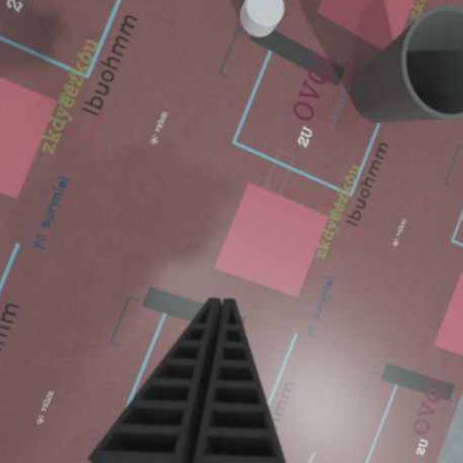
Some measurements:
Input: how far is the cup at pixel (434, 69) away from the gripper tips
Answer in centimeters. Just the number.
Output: 26.8
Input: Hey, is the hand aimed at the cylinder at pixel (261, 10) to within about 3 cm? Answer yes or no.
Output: Yes.
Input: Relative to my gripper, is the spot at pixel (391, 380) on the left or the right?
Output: right
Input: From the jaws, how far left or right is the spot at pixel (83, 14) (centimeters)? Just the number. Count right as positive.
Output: -12.7
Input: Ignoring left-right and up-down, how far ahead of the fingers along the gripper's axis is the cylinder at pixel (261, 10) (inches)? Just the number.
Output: 9.5
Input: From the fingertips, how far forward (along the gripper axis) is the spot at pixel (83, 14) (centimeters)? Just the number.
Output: 22.5
